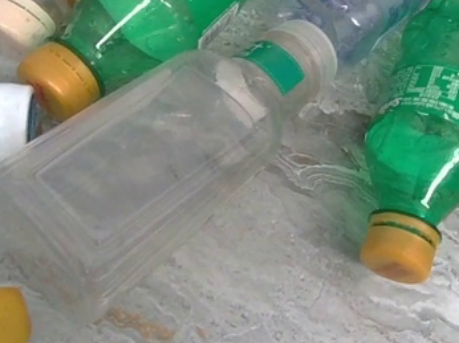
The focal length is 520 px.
**Disregarding distance from the camera, which is smaller: the yellow cap seen at <399, 245> or the green bottle seen at <433, 138>?**
The yellow cap

**If the green bottle seen at <433, 138> marks the destination, how far should the yellow cap seen at <399, 245> travel left/right, up/down and forward/back as the camera sees it?**
0.018 meters right / 0.043 meters up / 0.015 meters forward

